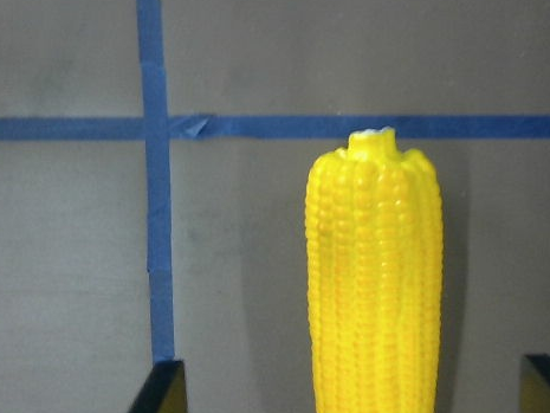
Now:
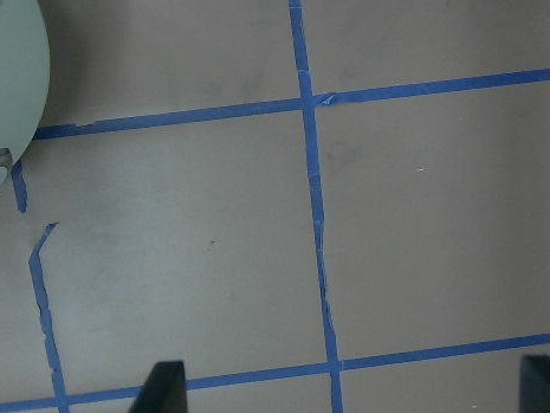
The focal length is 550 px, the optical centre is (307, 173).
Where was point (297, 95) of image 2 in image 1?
[137, 111]
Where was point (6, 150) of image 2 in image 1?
out of view
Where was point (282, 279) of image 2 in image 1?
out of view
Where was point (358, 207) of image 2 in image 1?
[241, 341]
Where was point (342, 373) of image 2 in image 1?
out of view
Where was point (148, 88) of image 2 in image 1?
out of view
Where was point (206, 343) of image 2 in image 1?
out of view
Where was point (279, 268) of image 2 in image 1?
out of view
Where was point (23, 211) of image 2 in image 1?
out of view
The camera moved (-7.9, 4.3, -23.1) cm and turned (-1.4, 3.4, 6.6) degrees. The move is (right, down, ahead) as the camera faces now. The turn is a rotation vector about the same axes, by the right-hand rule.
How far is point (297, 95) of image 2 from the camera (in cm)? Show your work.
In image 1: (137, 111)
Lens distortion: small
Without the rotation = (137, 111) rotated by (1.4, -3.4, -6.6) degrees = (93, 118)
Shift in x = 93 - 297 = -204 px
Pixels from centre = 93 - 307 = -214 px
Depth = (focal length * move right - pixels from centre * move ahead) / shift = (550 * (-7.9) - (-214) * (-23.1)) / (-204) = (-4345 - 4943.4) / (-204) = -9288.4 / (-204) = 45.5 cm
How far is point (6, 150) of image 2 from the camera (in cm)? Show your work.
In image 1: out of view, so can't triangulate
Depth by eye ≈ 38.2 cm
